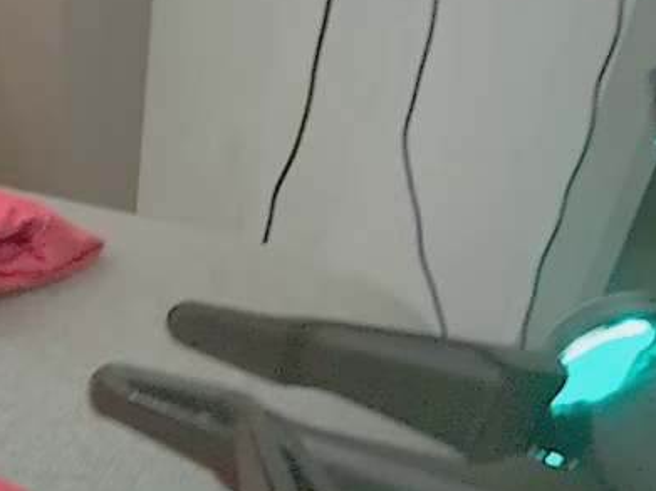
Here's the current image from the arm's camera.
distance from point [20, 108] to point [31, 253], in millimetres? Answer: about 493 mm
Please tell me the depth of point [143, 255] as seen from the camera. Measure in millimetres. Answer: about 468 mm
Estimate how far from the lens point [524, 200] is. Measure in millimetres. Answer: about 983 mm
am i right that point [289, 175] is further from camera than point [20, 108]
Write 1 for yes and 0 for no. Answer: 1
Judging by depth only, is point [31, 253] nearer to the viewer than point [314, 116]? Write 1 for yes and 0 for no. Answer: 1
